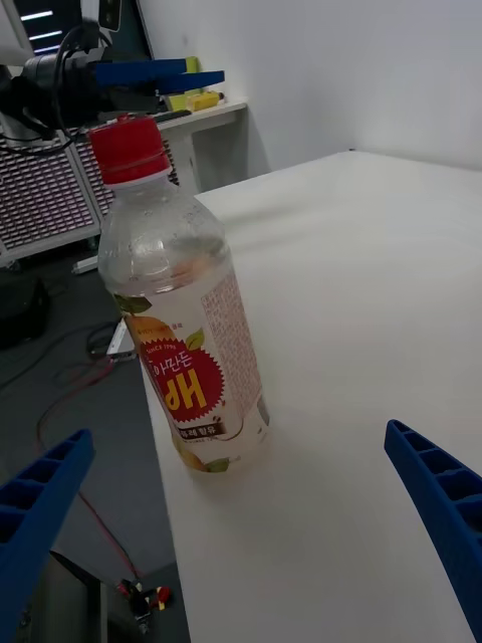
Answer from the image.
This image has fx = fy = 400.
1. Looking at this photo, what's the depth of point (46, 136)?
(1) 551 mm
(2) 268 mm
(3) 384 mm
1
2. Say whether point (384, 609) is located less than 300 mm from the camera that shot this.
(1) No
(2) Yes
2
3. Need depth of point (18, 403) from the camera.
(1) 952 mm
(2) 510 mm
(3) 1774 mm
(4) 3308 mm
3
4. How far apart are point (423, 431) and point (18, 403) in real space, point to point?
(1) 2864 mm
(2) 1906 mm
2
5. How far into the scene is point (112, 542), counting from the camera?
(1) 1110 mm
(2) 2223 mm
1
